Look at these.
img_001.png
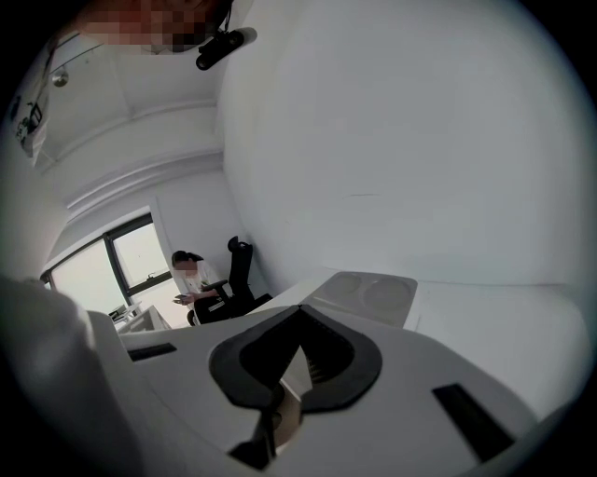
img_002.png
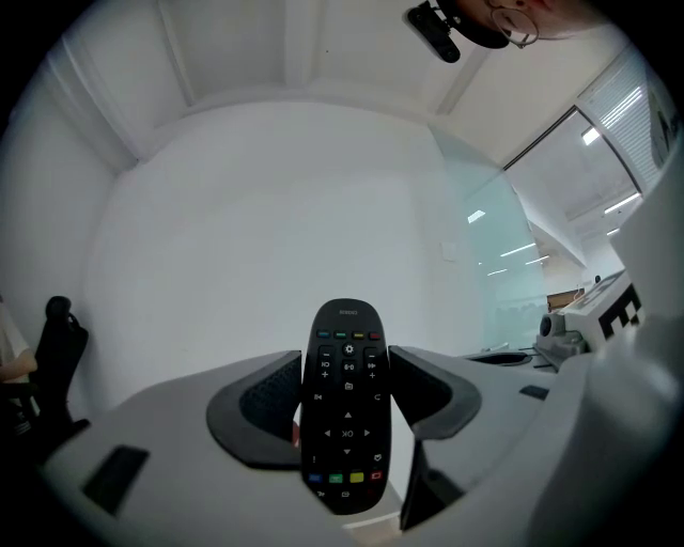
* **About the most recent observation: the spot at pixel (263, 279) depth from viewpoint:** 0.494 metres.
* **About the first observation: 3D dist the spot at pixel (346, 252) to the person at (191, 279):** 1.358 metres.
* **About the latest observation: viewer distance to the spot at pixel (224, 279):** 0.471 metres.
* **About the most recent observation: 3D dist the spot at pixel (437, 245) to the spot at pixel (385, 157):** 0.516 metres.
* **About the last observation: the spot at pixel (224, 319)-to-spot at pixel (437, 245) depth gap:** 0.183 metres.
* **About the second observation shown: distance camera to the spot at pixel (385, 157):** 0.711 metres.
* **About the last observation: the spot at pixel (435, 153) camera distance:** 0.764 metres.
